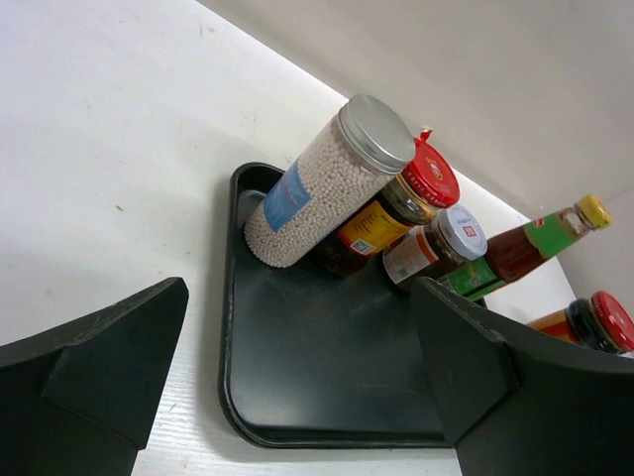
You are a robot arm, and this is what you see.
| the white-and-red lid at (465,231)/the silver screw lid at (380,130) closer to camera | The silver screw lid |
| camera range to the dark rectangular plastic tray at (326,368) | 12.4 inches |
| the surface at (231,116) camera distance | 16.1 inches |
| distance camera to the surface at (414,381) | 14.4 inches |
